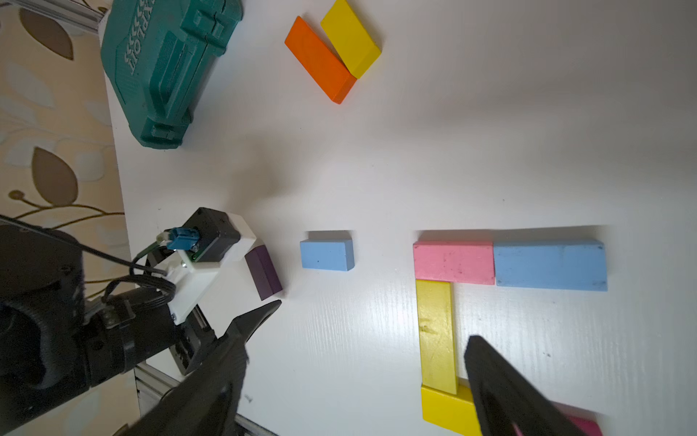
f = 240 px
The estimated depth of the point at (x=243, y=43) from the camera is 305 mm.
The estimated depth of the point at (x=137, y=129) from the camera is 354 mm.
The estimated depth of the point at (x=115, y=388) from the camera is 555 mm.
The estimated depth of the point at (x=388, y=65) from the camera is 220 mm.
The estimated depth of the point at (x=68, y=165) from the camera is 522 mm.
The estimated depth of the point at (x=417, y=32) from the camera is 206 mm.
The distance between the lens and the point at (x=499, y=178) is 186 mm.
